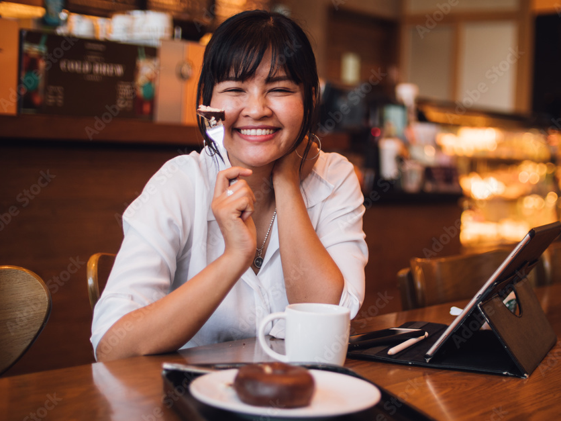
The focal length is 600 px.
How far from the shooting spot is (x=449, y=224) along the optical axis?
3.69 meters

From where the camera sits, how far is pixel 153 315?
103 cm

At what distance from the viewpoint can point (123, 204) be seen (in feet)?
7.35

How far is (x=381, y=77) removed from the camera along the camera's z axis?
7.67 metres

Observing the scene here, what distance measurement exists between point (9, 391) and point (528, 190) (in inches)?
198

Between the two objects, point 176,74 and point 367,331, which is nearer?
point 367,331

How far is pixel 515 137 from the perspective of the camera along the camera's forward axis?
5037 mm

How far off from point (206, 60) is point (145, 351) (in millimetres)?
621

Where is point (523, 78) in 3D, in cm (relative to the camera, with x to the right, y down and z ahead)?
(283, -153, 688)

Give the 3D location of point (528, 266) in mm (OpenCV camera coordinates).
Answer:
(477, 108, 1135)

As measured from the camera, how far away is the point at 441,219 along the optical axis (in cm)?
366

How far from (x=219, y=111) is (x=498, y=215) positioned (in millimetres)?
4378

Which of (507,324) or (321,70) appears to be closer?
(507,324)

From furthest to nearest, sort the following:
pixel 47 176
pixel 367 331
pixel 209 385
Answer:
pixel 47 176 → pixel 367 331 → pixel 209 385

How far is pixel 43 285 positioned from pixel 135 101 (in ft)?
4.29

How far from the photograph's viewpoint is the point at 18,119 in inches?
76.6

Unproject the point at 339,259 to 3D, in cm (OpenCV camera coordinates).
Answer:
(14, 12, 140)

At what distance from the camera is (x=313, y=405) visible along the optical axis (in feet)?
2.17

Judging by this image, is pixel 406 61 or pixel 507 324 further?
pixel 406 61

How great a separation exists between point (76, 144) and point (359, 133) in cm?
193

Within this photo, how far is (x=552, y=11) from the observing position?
6297 millimetres

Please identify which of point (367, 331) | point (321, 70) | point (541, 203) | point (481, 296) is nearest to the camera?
point (481, 296)

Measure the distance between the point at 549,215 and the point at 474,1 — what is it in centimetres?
309
